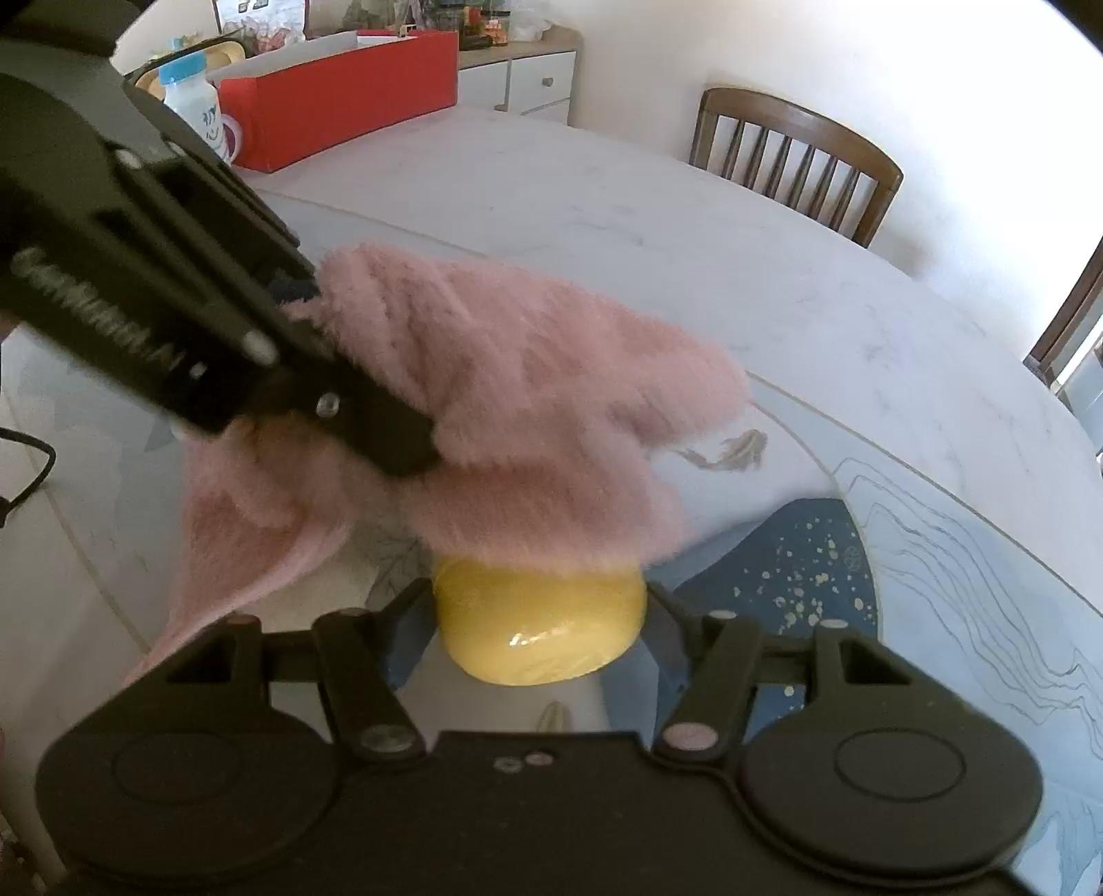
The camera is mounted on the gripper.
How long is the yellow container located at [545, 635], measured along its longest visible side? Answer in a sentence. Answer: It measures roughly 51 mm.
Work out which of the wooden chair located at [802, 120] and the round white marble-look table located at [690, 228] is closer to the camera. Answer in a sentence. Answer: Pretty sure it's the round white marble-look table.
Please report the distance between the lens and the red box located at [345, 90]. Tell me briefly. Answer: Roughly 405 mm from the viewpoint.
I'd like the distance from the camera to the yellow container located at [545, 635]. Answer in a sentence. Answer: It's about 115 mm away.
